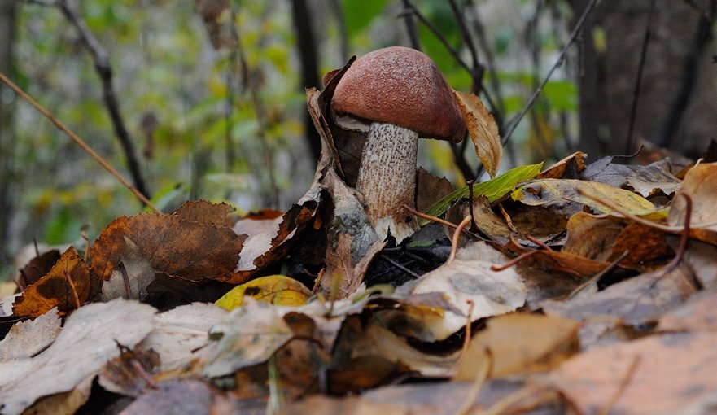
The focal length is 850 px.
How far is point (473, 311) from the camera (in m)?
0.35
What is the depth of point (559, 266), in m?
0.37
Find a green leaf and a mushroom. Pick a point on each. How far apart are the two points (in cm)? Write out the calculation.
Green leaf: at (485, 189), depth ≈ 47.2 cm
Mushroom: at (395, 128), depth ≈ 49.4 cm
Difference across the image ≈ 6.1 cm
Depth difference = 49.4 - 47.2 = 2.2 cm
Total distance = sqrt(difference across the image^2 + depth difference^2) = sqrt(6.1^2 + 2.2^2) = 6.5 cm
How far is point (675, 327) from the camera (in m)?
0.30
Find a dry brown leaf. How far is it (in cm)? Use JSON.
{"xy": [164, 251], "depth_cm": 42.9}
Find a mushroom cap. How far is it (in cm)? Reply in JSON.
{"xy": [400, 93], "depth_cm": 46.5}
